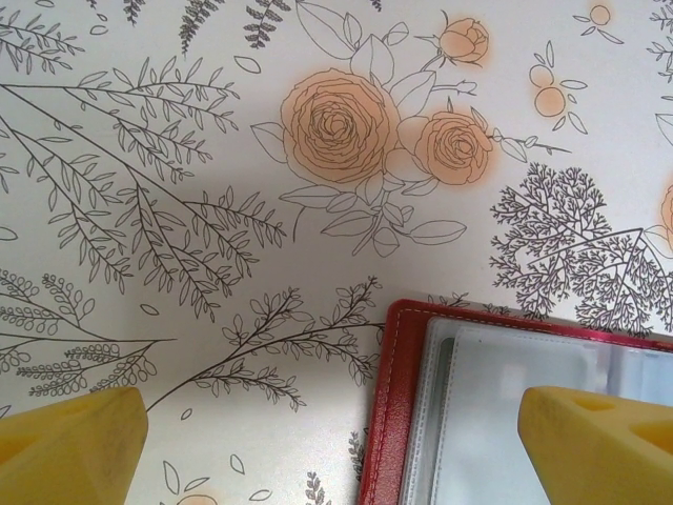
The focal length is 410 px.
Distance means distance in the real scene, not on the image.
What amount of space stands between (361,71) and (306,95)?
2.1 cm

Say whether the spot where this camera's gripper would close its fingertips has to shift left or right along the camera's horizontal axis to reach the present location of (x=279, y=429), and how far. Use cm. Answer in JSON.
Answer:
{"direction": "left", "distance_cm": 2.1}

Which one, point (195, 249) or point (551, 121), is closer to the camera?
point (195, 249)

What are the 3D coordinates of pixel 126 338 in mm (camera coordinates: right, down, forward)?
(-65, 26, 123)

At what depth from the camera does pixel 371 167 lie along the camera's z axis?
5.45 inches

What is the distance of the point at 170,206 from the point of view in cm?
12.8

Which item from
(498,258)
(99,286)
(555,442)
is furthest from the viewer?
(498,258)

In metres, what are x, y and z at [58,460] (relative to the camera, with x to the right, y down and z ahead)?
(-0.046, 0.034, 0.067)

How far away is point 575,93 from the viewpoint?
0.153 m

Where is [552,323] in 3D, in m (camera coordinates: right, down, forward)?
(0.076, 0.025, 0.146)

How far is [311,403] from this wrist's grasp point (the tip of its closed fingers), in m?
0.041

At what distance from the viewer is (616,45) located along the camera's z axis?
15.7 cm

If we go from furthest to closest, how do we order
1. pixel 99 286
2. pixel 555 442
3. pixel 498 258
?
pixel 498 258, pixel 99 286, pixel 555 442

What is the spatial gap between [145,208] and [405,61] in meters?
0.100

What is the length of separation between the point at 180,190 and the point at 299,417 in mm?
81

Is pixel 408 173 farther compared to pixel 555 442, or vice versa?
pixel 408 173

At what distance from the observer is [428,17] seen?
145 mm

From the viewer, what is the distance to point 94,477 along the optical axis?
0.076 m

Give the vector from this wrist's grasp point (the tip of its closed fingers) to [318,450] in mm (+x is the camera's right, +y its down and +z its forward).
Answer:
(-9, 29, 37)

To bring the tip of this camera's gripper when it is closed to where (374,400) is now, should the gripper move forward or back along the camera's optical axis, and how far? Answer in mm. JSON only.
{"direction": "forward", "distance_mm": 39}

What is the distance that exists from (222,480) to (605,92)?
0.632 ft

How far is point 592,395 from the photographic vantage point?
8.1cm

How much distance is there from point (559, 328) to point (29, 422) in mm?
151

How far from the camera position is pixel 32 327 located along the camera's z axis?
0.119 m

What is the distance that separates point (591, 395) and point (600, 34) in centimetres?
14.4

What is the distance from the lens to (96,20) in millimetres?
127
